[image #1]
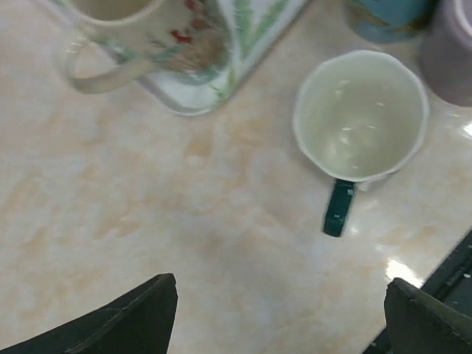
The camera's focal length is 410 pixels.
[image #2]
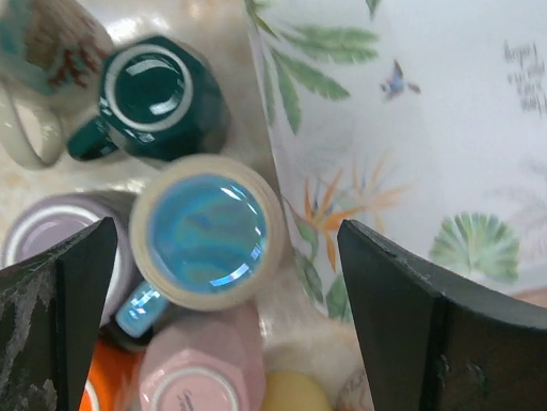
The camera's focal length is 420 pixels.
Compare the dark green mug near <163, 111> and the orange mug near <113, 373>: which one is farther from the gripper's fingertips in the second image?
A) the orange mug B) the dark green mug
A
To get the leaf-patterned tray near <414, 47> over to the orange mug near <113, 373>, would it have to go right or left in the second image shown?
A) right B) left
B
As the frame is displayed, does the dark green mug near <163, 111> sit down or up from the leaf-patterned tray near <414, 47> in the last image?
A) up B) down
B
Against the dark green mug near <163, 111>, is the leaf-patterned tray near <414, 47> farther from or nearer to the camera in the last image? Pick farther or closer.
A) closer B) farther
B
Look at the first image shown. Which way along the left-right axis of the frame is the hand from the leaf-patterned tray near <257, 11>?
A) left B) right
B
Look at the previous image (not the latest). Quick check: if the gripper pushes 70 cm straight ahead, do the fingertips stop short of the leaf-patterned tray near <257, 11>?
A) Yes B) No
B
